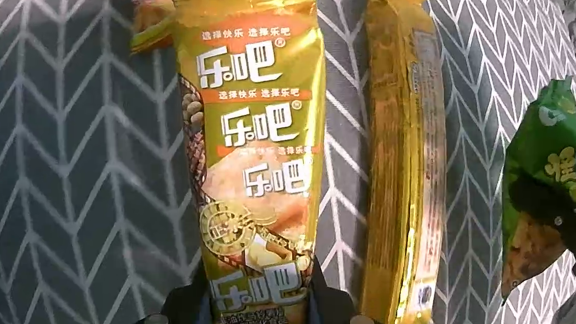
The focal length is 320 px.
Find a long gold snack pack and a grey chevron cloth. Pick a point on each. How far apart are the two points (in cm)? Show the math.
Long gold snack pack: pixel (248, 41), depth ≈ 7.5 cm
Grey chevron cloth: pixel (79, 204), depth ≈ 15.2 cm
Gap across the image ≈ 10.5 cm
Depth gap = 15.2 - 7.5 = 7.7 cm
Distance = √(gap across the image² + depth gap²) = √(10.5² + 7.7²) = 13.0 cm
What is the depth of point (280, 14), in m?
0.073
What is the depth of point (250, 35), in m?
0.074
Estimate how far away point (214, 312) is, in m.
0.094
